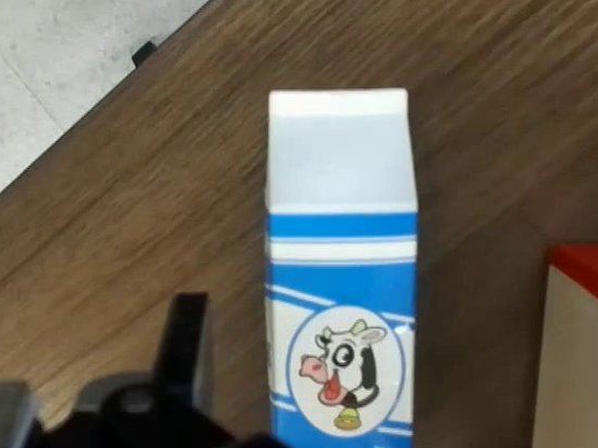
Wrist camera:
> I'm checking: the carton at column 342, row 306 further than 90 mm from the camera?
yes
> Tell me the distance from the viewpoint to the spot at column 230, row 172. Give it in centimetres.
25.0
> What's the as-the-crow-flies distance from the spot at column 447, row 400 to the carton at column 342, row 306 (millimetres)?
83
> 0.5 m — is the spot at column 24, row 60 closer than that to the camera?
no
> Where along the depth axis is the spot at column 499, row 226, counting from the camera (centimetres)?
25.1
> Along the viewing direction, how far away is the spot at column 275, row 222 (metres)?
0.203
